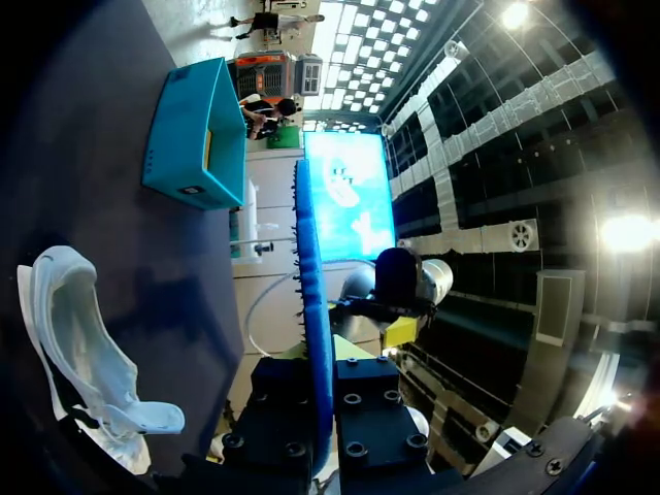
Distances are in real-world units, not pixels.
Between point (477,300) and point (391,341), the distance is 17.5 ft.
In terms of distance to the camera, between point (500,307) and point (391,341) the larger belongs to point (500,307).
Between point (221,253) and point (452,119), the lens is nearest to point (221,253).
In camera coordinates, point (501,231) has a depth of 10.9 ft.
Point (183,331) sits 1.4 ft from the camera.
